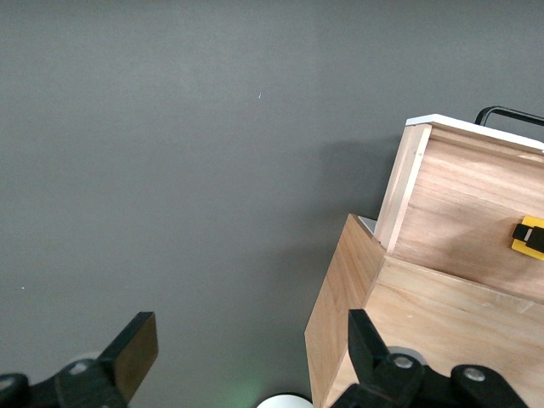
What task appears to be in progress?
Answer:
Possibly placing or retrieving a drawer item
What's the length of the vector from the spot at pixel (438, 393) to the spot at pixel (456, 380)? Give it in mm. Digits only.
Answer:
7
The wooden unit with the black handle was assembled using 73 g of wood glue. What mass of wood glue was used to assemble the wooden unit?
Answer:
73 g
Given the spot at pixel (385, 337) and the spot at pixel (456, 380), return the one farther from the camera.
Answer:
spot at pixel (385, 337)
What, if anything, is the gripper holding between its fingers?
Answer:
Nothing
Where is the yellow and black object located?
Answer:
Inside the open wooden drawer
